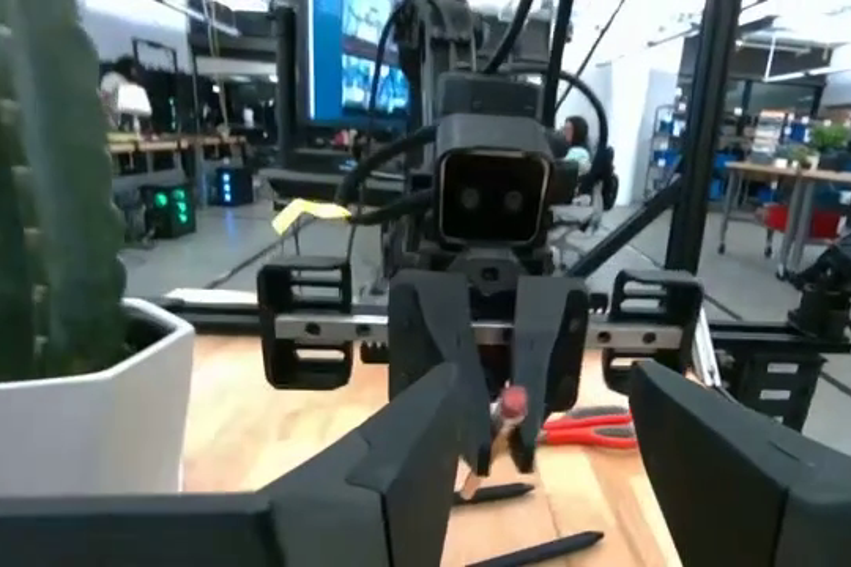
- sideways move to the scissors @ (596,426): Right by 8.7 cm.
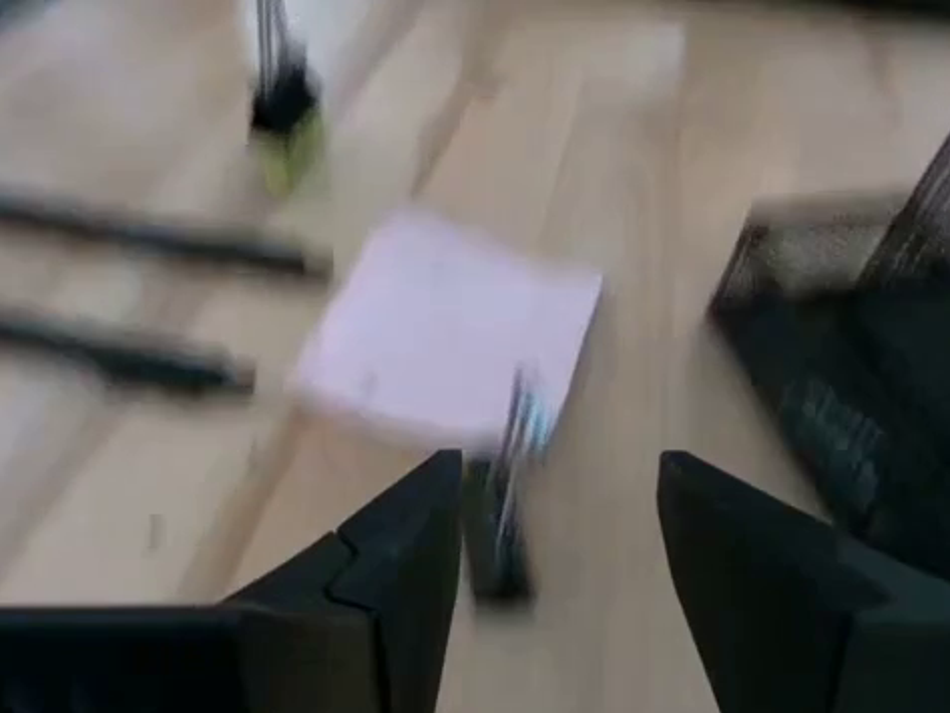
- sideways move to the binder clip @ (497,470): Left by 1.0 cm.
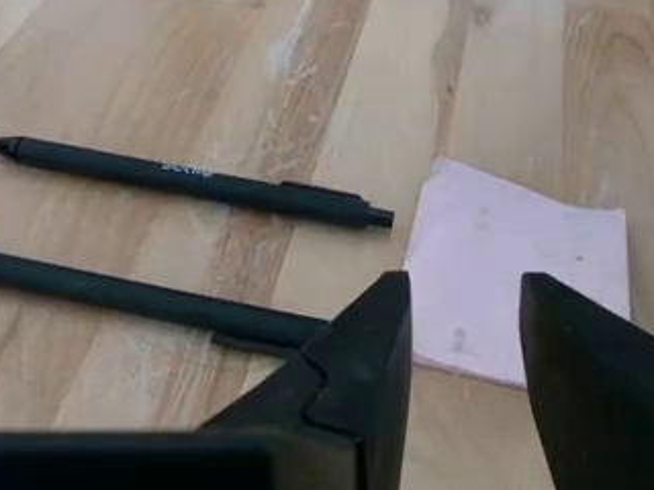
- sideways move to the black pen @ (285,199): Left by 5.0 cm.
